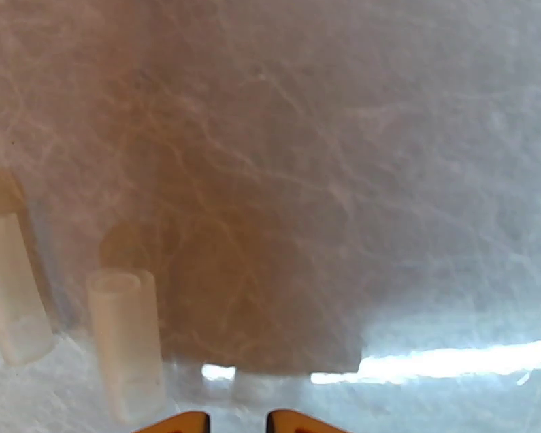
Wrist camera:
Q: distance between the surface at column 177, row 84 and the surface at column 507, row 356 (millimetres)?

Approximately 104 mm.

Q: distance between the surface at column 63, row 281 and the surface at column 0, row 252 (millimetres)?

Approximately 18 mm.

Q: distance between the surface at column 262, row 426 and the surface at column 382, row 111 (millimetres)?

Approximately 84 mm.

